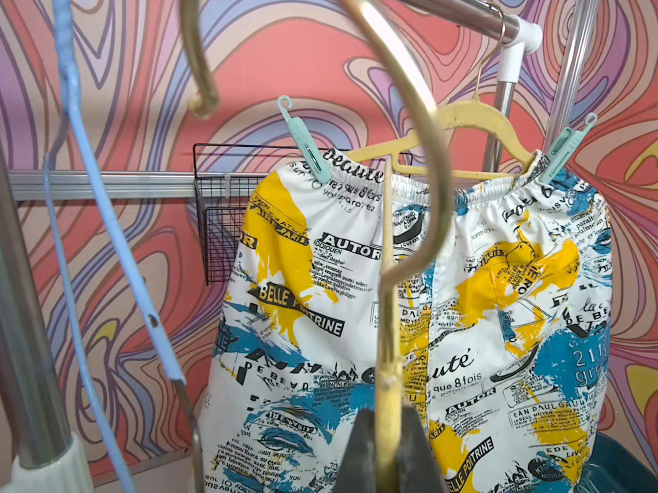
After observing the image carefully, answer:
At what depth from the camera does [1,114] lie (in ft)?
1.573

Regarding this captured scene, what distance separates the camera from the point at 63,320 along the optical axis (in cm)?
58.1

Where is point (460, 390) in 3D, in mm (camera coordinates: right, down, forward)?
(164, 165, 429)

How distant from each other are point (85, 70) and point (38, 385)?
416mm

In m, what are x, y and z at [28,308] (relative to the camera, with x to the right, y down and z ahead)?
(-0.147, 0.028, 0.205)

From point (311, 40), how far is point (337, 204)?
35.5cm

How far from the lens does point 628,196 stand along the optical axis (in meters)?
0.640

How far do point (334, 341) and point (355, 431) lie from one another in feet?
0.931

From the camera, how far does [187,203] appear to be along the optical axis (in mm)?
585

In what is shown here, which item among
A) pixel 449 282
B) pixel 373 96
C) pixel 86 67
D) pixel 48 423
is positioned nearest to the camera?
pixel 48 423

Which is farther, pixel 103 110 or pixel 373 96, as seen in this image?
pixel 373 96

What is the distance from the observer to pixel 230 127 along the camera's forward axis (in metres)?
0.569

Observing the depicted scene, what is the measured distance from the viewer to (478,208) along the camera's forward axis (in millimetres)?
353

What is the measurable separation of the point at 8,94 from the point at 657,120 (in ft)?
3.263

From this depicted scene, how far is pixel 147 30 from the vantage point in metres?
0.496

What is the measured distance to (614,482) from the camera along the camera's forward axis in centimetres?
59.8

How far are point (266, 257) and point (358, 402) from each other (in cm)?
17.8

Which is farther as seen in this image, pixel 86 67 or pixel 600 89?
pixel 600 89

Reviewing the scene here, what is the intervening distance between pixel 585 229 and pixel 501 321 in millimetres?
135

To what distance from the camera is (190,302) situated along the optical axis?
2.099 feet

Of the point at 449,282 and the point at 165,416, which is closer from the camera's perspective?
the point at 449,282

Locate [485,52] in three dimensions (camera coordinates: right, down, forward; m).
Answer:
(0.315, -0.366, 0.666)

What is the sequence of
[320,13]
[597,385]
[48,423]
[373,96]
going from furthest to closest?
[373,96] → [320,13] → [597,385] → [48,423]
